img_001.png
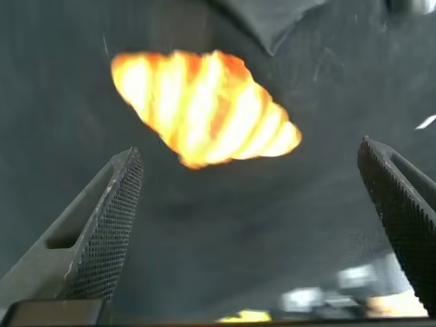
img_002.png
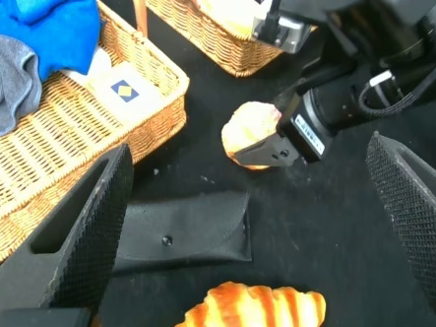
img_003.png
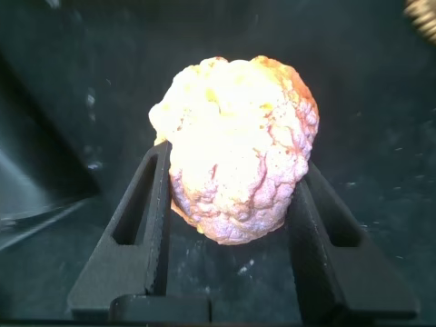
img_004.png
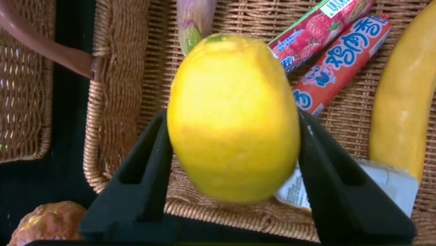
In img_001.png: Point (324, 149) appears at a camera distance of 30 centimetres.
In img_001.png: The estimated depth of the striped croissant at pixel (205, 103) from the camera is 19 centimetres.
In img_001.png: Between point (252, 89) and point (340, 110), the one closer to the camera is point (252, 89).
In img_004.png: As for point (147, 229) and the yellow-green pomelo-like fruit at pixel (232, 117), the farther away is the yellow-green pomelo-like fruit at pixel (232, 117).
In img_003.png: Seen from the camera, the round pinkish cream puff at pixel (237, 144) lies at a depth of 9 centimetres.
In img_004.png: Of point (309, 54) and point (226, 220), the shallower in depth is point (226, 220).
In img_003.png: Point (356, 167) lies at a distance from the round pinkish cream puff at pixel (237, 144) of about 9 centimetres.
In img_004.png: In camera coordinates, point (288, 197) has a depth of 16 centimetres.
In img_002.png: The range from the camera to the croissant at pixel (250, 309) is 26 centimetres.
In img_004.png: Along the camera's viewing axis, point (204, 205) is 16 centimetres out.
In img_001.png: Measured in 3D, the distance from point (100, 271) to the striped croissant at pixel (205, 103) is 13 centimetres.
